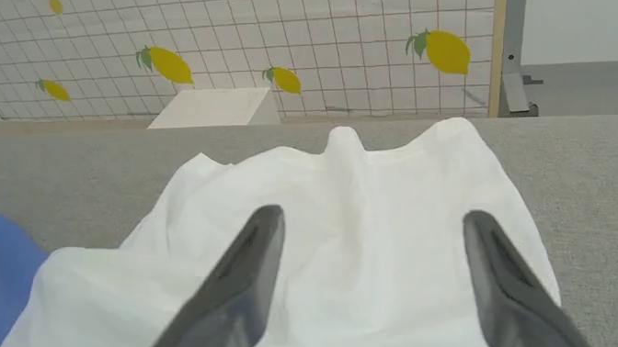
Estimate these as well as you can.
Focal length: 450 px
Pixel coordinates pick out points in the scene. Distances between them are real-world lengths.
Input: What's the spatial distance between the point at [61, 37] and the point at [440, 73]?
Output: 0.834 meters.
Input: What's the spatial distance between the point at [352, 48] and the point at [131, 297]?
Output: 0.719 meters.
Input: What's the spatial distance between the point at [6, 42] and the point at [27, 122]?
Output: 0.232 meters.
